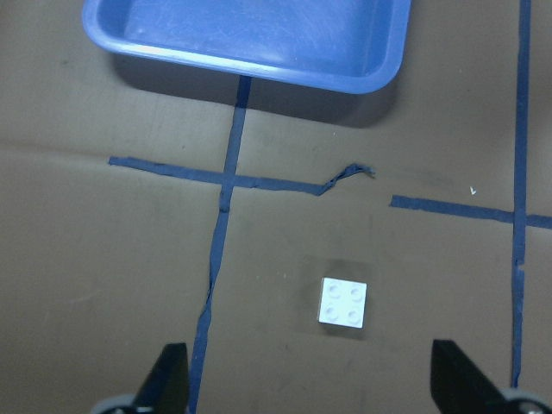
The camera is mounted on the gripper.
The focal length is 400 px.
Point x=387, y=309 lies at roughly 313 millimeters from the camera.
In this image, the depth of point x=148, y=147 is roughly 339 millimeters.
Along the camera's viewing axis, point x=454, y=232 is 323 millimeters out.
